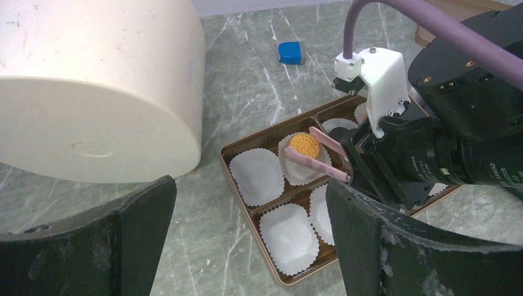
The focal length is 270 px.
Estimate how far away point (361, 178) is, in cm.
29.2
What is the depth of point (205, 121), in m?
0.46
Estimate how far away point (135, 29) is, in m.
0.23
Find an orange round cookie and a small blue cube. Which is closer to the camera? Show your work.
Orange round cookie: at (304, 143), depth ≈ 39.7 cm
Small blue cube: at (291, 52), depth ≈ 50.8 cm
Depths: 39.7 < 50.8
Closer to the camera: orange round cookie
